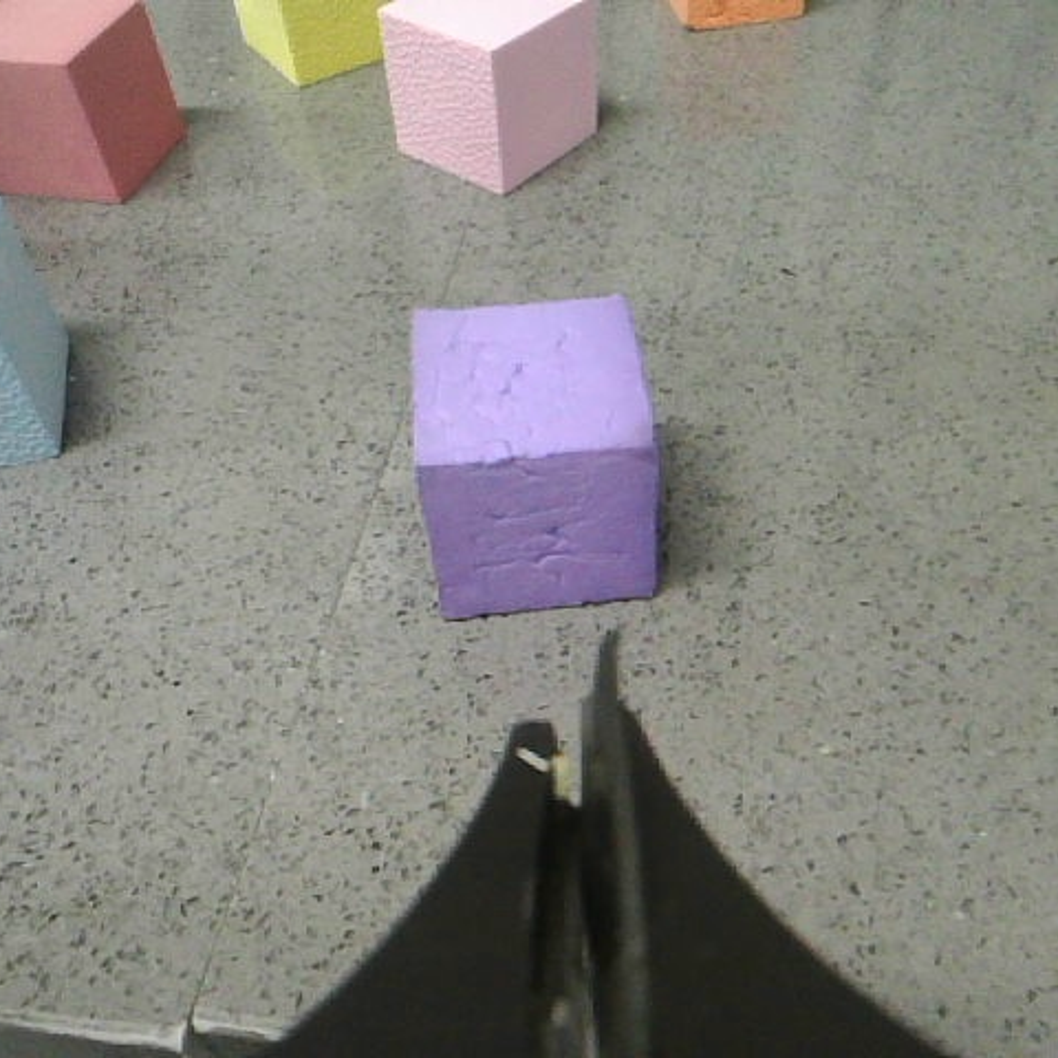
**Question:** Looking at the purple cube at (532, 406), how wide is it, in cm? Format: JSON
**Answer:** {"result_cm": 5.6}

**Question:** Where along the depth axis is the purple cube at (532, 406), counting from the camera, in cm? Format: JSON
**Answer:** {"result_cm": 26.4}

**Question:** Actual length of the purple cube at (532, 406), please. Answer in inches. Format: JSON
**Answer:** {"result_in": 3.2}

